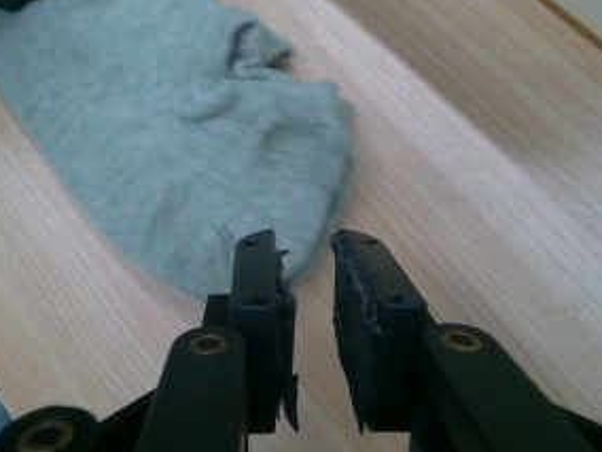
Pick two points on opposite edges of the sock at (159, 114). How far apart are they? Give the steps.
True size ≈ 8.8 cm
Edge pixels: (79, 203), (250, 15)
Size in pixels = sqrt((250 - 79)^2 + (203 - 15)^2) = 254 px
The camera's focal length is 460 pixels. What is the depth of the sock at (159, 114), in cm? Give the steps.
Depth = focal length * true size / size in pixels = 460 * 8.8 / 254 = 15.9 cm
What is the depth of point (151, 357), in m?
0.149
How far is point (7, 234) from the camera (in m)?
0.162
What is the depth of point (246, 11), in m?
0.160
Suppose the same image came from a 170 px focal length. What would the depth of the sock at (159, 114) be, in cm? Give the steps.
Depth = focal length * true size / size in pixels = 170 * 8.8 / 254 = 5.9 cm
